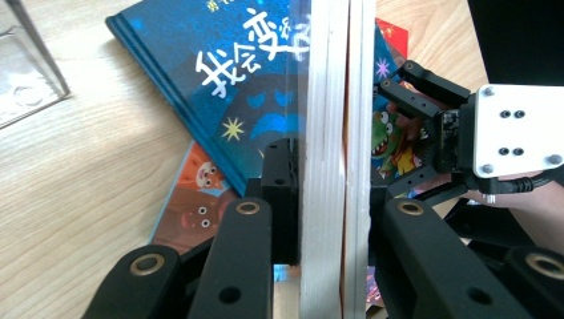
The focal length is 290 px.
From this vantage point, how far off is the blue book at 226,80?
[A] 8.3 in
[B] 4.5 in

[A]

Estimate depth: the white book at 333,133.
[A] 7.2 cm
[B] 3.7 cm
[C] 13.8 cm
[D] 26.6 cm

[A]

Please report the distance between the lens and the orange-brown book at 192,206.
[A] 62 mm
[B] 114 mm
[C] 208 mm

[C]

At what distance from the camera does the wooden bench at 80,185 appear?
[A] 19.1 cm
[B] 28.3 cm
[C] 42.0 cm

[A]

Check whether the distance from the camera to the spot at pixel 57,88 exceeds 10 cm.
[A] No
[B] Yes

[B]

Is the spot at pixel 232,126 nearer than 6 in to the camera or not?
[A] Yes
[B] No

[B]

